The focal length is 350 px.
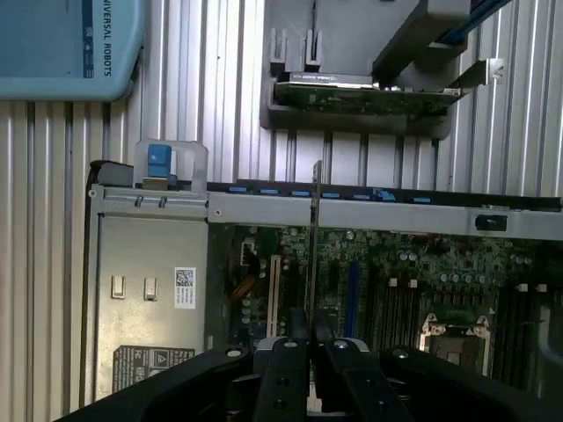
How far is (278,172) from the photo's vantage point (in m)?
0.38

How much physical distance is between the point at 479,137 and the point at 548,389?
0.912 feet

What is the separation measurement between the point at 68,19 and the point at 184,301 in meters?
0.31

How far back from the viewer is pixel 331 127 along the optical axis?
0.37 meters

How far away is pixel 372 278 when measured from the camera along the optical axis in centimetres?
36.1

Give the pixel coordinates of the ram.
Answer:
[315, 232]

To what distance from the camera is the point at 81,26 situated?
1.087 ft

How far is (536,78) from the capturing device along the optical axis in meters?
0.38

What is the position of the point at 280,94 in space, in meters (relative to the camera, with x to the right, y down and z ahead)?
(-0.001, -0.111, 0.317)

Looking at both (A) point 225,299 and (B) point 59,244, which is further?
(B) point 59,244

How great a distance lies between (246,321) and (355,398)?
0.29m

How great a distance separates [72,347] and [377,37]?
46.9 cm

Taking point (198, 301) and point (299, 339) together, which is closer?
point (299, 339)

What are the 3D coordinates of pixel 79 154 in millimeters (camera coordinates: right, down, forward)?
(-215, -65, 367)

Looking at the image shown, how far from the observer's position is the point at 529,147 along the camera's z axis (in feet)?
1.25

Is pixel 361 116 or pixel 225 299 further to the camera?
pixel 361 116

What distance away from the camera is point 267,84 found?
0.37m

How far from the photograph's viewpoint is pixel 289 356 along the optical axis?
4.00 inches
